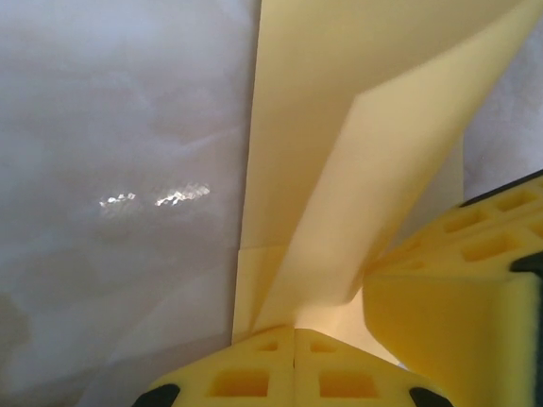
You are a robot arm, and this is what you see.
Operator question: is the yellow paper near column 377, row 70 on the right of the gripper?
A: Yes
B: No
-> A
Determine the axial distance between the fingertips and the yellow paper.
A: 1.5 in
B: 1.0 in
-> A
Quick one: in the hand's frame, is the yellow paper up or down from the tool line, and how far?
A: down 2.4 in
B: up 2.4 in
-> B
